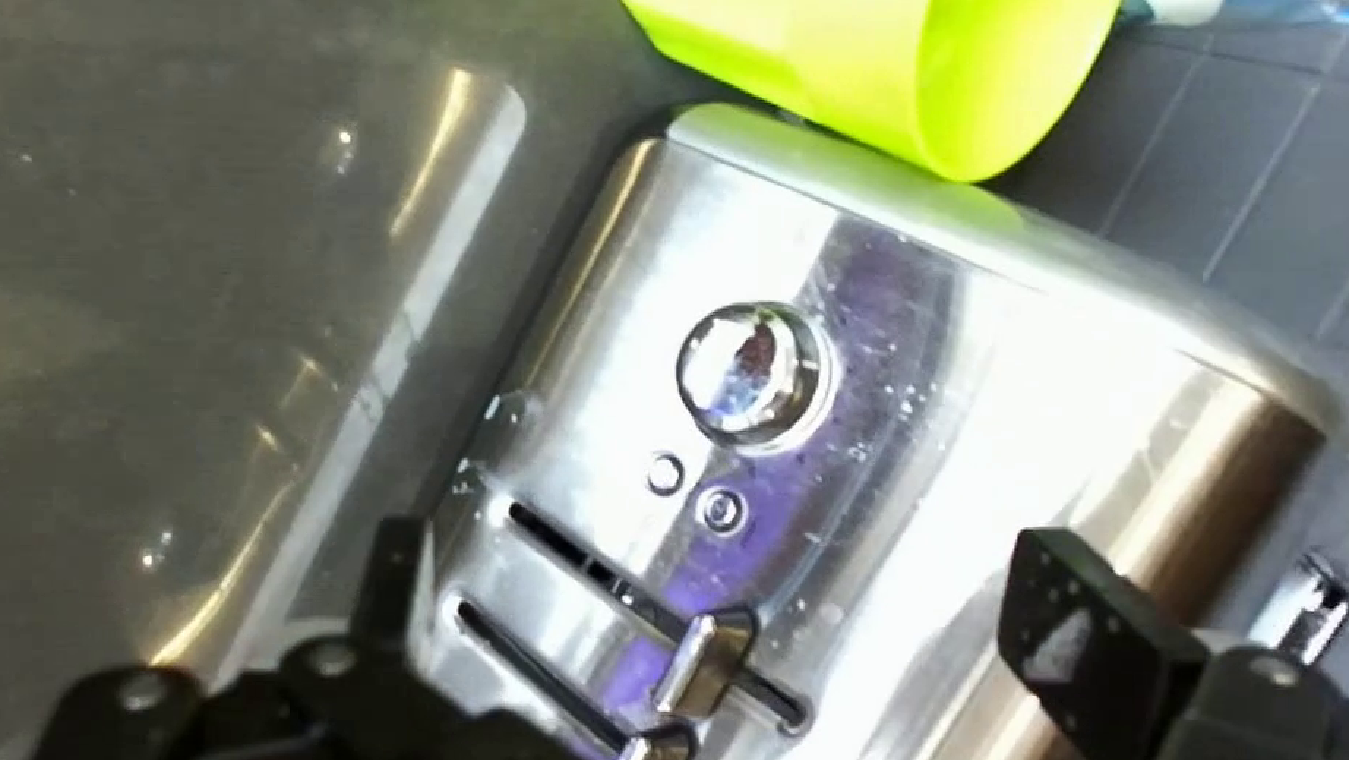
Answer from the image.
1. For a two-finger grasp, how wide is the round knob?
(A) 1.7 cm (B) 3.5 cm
B
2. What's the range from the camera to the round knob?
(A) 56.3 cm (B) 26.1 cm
B
